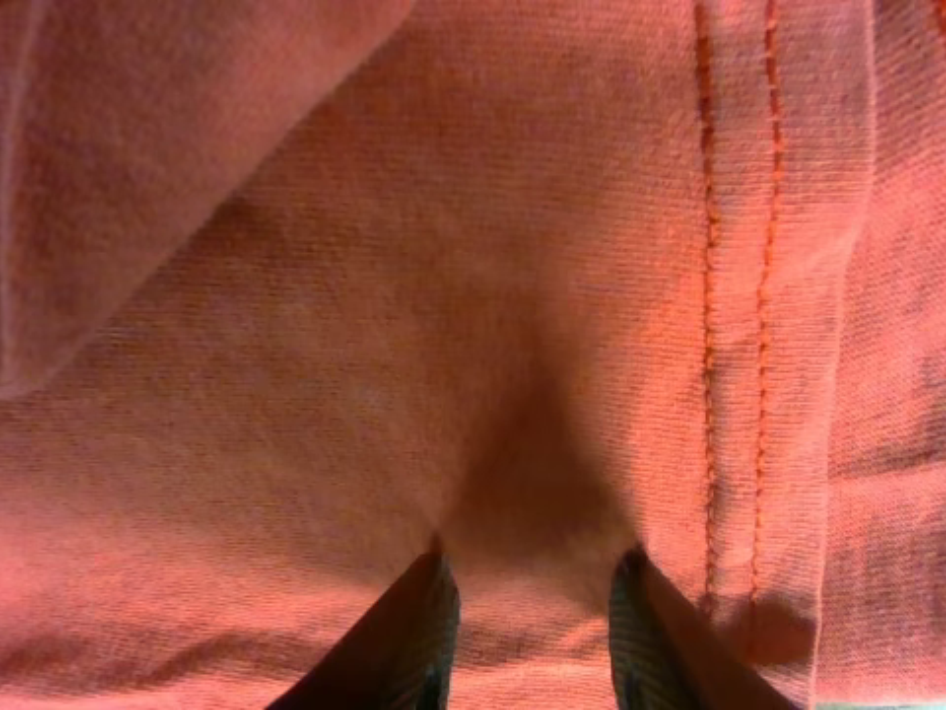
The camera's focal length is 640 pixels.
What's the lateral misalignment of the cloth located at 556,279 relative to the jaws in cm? Right: 0.3 centimeters
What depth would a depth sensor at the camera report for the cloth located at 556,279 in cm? 7.3 centimeters
